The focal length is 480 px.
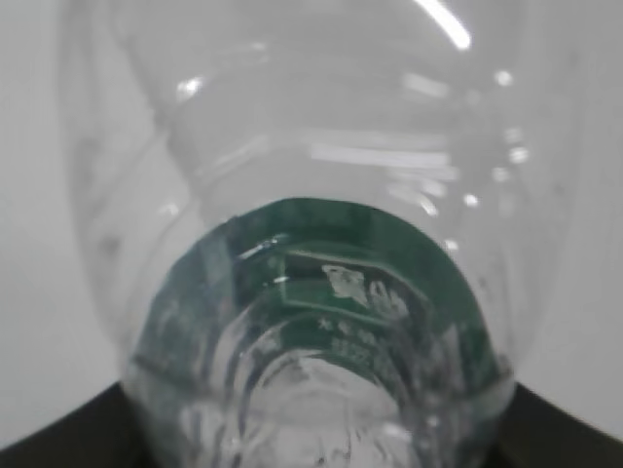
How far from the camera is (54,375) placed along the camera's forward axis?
26.6 cm

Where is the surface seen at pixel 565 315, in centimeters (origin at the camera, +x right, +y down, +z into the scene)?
(18.2, 7.1, 35.0)

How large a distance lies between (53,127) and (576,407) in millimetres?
449

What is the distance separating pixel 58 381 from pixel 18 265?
0.077 metres

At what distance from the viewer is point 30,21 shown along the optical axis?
386mm

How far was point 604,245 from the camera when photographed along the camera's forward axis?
34.1 cm

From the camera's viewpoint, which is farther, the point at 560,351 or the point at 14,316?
the point at 560,351

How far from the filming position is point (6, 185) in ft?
1.059

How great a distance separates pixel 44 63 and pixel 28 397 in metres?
0.263

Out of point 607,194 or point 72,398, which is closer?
point 72,398

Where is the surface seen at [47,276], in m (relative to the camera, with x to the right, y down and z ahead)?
(-0.169, 0.038, 0.305)

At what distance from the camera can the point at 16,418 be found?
0.769ft

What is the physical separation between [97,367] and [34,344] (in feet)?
0.130

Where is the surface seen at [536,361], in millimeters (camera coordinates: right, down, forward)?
(164, 106, 354)

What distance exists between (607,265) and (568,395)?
9.7cm

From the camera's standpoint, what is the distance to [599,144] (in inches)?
13.51

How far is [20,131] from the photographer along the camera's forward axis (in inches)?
14.36

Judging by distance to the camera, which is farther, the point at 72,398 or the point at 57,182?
the point at 57,182

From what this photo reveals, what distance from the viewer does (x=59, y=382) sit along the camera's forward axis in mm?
266

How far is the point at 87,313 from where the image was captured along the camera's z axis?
12.30 inches

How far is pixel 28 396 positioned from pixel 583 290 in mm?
356
